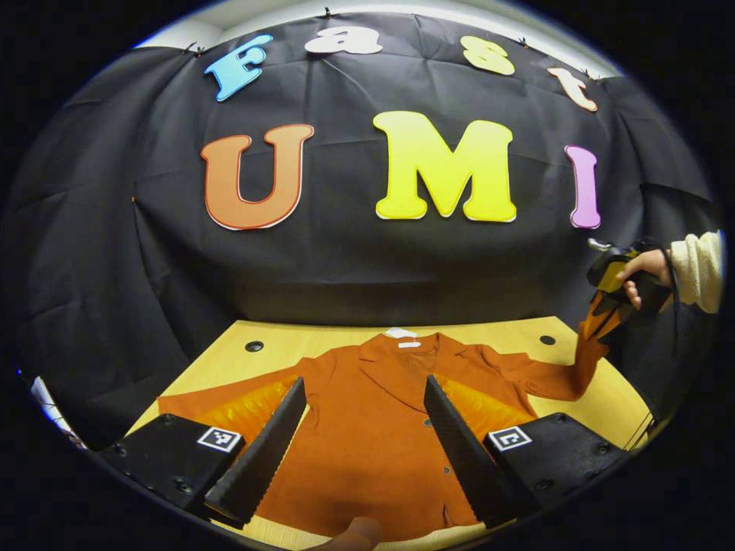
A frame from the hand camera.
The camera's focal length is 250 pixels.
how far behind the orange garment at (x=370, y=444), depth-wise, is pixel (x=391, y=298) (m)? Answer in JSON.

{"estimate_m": 0.332}

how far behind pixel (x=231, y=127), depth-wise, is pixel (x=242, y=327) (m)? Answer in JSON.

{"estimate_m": 0.221}

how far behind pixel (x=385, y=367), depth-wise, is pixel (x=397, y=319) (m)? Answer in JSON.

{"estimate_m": 0.160}

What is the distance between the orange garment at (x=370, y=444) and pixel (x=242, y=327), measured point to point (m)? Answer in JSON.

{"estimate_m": 0.565}

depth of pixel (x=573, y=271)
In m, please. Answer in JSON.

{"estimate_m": 0.568}

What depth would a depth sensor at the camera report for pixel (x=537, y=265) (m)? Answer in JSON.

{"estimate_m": 0.567}

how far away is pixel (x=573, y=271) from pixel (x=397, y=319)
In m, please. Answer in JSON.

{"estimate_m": 0.596}

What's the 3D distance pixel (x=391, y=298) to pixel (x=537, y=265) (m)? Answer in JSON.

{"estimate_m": 0.429}

